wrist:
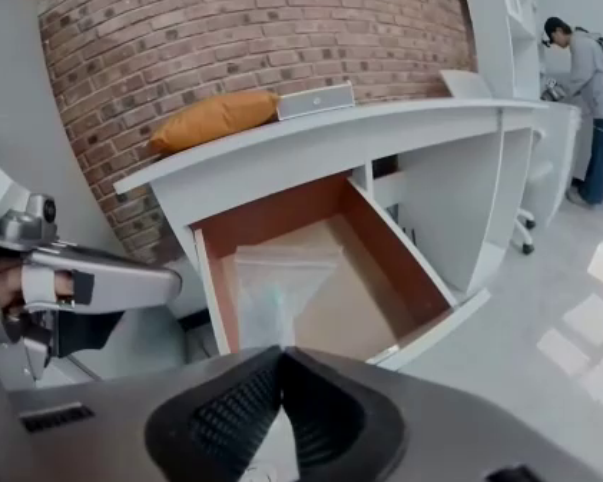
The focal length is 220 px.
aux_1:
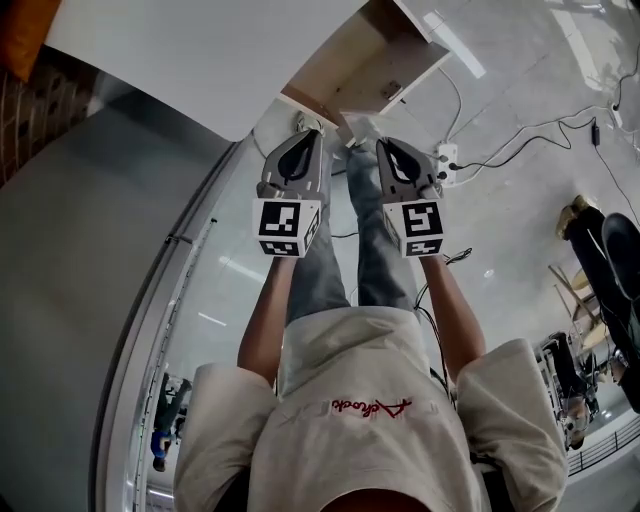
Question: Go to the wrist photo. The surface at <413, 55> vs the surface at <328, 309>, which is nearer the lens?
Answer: surface at <328, 309>

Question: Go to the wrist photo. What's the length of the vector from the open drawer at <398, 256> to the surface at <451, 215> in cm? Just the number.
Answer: 59.4

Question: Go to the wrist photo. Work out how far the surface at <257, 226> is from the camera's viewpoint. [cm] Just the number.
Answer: 39.6

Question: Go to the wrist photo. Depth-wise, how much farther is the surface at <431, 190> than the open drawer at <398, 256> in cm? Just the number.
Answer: 44.9

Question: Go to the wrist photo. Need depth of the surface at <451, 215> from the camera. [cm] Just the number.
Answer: 73.4

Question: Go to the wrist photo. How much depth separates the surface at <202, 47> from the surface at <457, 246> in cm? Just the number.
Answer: 22.5

